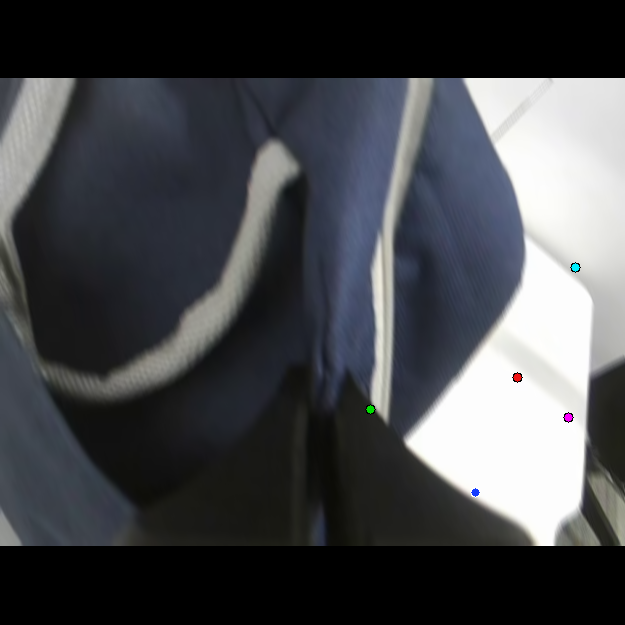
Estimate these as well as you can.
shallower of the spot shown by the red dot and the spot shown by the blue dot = spot shown by the blue dot
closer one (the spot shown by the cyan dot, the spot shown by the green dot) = spot shown by the green dot
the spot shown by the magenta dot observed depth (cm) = 50.8
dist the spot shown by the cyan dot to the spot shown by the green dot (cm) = 74.8
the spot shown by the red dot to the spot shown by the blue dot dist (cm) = 16.4
